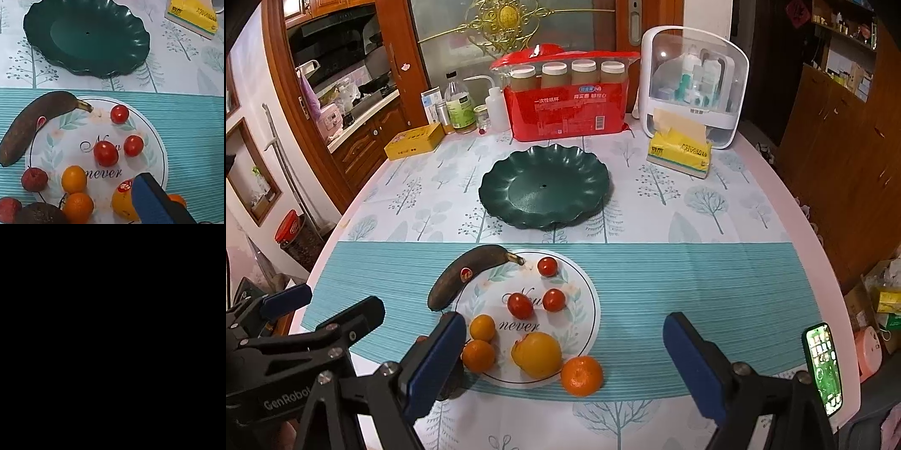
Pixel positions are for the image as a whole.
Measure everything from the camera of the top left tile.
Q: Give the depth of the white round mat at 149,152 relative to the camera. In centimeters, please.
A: 36.1 cm
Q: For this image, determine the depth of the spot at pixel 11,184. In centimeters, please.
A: 27.8 cm
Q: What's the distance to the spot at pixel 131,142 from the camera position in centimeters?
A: 33.6 cm
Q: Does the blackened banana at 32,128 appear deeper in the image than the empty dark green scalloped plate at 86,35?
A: No
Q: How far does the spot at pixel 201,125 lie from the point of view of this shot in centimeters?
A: 42.0 cm
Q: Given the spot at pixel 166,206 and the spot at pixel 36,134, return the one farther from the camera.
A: The spot at pixel 36,134
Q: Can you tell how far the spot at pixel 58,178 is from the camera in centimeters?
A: 30.1 cm
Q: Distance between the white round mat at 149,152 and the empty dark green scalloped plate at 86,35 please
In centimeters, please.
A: 24.3 cm
